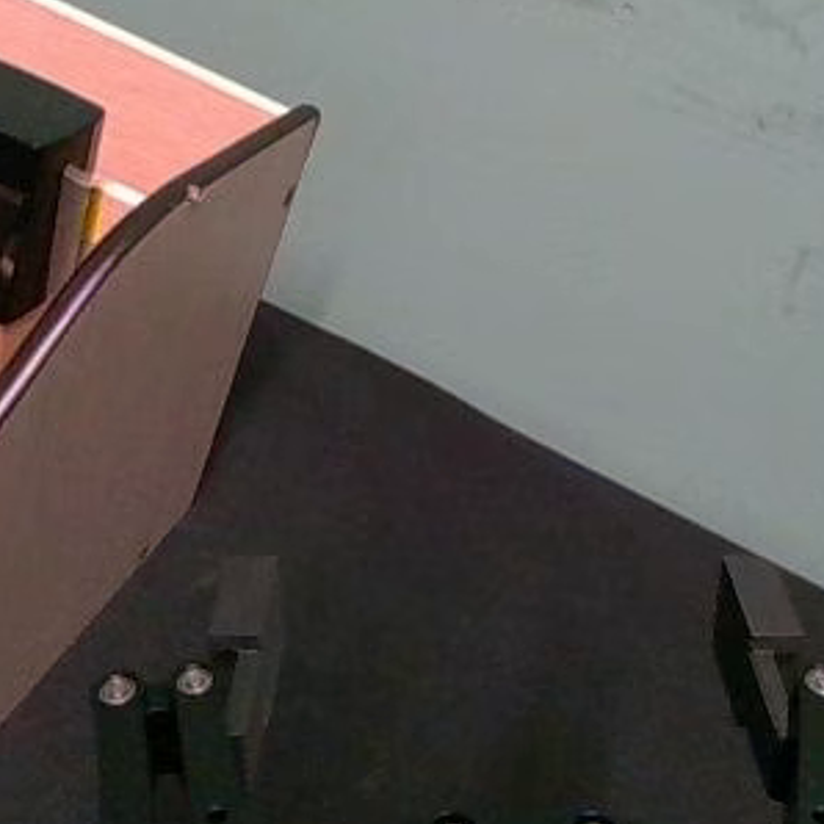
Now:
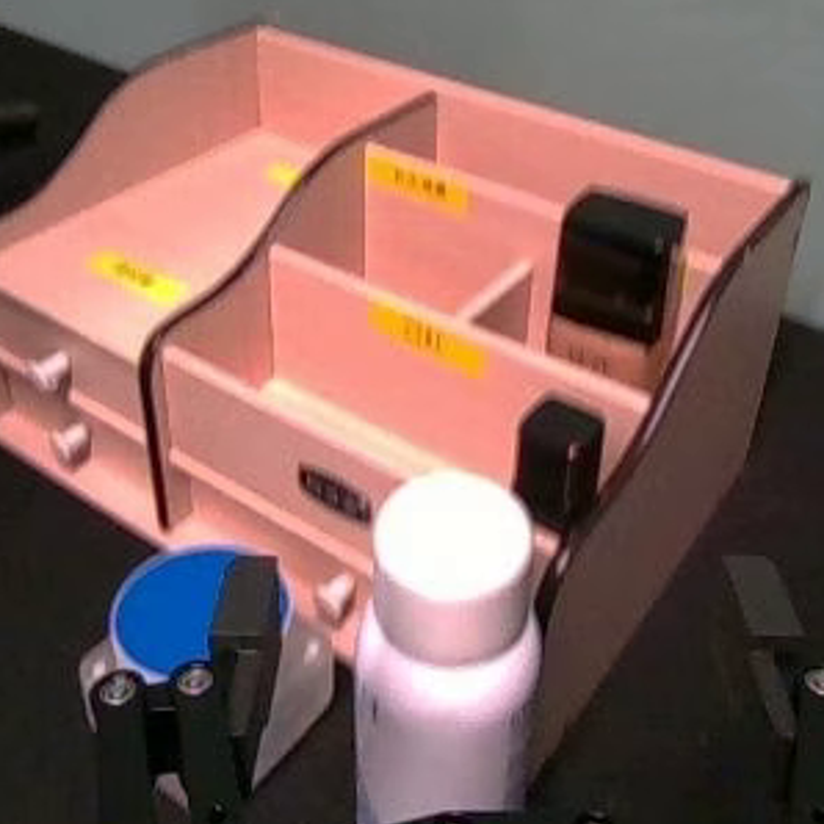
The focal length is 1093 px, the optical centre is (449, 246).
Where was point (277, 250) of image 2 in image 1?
out of view
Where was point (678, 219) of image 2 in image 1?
[84, 114]
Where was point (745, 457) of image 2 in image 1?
[187, 501]
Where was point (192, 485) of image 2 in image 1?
out of view
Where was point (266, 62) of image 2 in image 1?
out of view
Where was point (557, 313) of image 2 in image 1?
out of view
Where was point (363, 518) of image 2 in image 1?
out of view
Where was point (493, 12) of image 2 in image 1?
out of view
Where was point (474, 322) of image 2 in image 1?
out of view
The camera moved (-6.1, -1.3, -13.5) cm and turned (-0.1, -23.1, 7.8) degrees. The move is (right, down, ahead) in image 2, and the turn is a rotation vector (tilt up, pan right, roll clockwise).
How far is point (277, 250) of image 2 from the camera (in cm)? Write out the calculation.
In image 1: out of view, so can't triangulate
Depth by eye ≈ 41.1 cm
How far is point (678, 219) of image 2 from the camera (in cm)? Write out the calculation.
In image 1: (84, 114)
Lens distortion: small
With the camera's turn undone = (84, 114) rotated by (0.1, 23.1, -7.8) degrees = (522, 138)
Disparity in x = 522 − 678 = -156 px
Pixels from centre = 522 − 449 = 73 px
Depth = (focal length × move right − pixels from centre × move ahead) / disparity = (1093 × (-6.1) − 73 × (-13.5)) / (-156) = (-6667.3 − (-985.5)) / (-156) = -5681.8 / (-156) = 36.4 cm
